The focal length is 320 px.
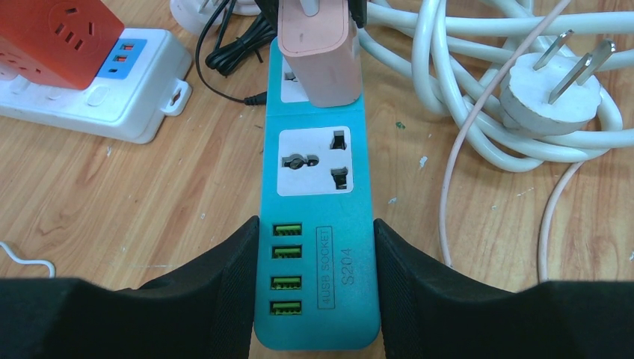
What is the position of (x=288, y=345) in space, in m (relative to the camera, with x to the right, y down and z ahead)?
(-0.013, 0.061, 0.119)

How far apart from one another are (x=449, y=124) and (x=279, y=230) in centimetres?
10.7

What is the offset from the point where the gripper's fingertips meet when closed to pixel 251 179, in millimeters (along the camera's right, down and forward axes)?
(-42, -20, 44)

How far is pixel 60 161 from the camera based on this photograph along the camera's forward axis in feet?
0.800

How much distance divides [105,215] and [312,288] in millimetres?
167

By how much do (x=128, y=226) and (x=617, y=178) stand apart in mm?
264

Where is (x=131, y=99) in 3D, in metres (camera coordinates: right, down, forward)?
(-0.122, -0.053, 0.203)

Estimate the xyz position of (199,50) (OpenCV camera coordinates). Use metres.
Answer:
(-0.091, -0.098, 0.237)

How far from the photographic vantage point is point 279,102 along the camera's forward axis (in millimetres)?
159

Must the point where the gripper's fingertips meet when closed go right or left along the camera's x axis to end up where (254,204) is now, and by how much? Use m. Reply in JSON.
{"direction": "left", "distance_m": 0.039}

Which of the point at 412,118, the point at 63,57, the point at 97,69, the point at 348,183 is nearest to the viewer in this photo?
the point at 348,183

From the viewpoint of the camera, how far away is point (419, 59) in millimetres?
135

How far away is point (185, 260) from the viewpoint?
18.4 cm

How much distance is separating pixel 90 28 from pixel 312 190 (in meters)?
0.199

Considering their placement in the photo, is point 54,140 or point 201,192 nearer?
point 201,192

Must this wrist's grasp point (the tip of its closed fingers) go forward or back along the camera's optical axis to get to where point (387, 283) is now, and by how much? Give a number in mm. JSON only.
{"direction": "back", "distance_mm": 44}

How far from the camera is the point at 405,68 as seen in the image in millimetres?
161

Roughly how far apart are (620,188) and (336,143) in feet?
0.417

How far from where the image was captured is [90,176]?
0.230 m

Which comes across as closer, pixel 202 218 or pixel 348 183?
pixel 348 183

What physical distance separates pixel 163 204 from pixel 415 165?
0.155 metres

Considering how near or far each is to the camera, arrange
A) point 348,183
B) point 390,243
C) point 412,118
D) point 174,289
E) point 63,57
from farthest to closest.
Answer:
point 63,57 > point 412,118 > point 348,183 > point 390,243 > point 174,289

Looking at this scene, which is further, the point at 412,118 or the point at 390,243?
the point at 412,118

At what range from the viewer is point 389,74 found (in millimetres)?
195

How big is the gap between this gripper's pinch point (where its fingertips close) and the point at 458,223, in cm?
6.6

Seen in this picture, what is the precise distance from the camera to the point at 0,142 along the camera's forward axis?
271 millimetres

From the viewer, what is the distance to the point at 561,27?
0.121 metres
